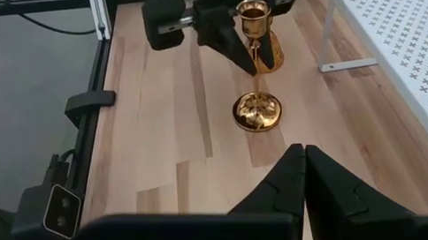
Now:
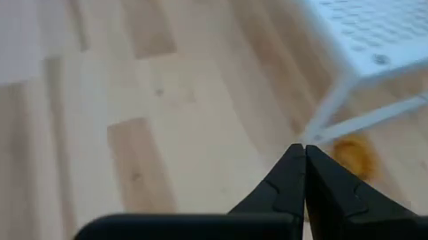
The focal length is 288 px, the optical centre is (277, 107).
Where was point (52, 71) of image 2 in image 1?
[182, 177]
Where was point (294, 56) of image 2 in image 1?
[409, 167]
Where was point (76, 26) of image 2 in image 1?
[202, 131]
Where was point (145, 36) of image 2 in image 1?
[260, 141]
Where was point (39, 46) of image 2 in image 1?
[173, 150]
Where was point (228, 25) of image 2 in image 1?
[337, 129]
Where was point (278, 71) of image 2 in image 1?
[393, 184]
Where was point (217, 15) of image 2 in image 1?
[326, 118]
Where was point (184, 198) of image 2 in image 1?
out of view
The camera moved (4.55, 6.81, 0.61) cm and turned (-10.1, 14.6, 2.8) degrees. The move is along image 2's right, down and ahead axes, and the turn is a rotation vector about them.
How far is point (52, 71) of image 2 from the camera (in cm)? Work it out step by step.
Same point in image 1: (182, 177)
Lens distortion: small
Without the rotation = (182, 177) rotated by (10.1, -14.6, -2.8) degrees = (98, 137)
Parallax in y = 137 - 71 = 66 px
Pixels from centre = 137 - 107 = 30 px
Depth = (focal length · move down - pixels from centre · move ahead) / parallax = (288 · 6.81 - 30 · 0.61) / 66 = (1961.28 - 18.3) / 66 = 1942.98 / 66 = 29.4 cm
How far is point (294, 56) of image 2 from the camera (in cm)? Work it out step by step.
Same point in image 1: (409, 167)
Lens distortion: small
Without the rotation = (409, 167) rotated by (10.1, -14.6, -2.8) degrees = (328, 108)
Parallax in y = 108 - 56 = 52 px
Pixels from centre = 108 - 107 = 1 px
Depth = (focal length · move down - pixels from centre · move ahead) / parallax = (288 · 6.81 - 1 · 0.61) / 52 = (1961.28 - 0.61) / 52 = 1960.67 / 52 = 37.7 cm
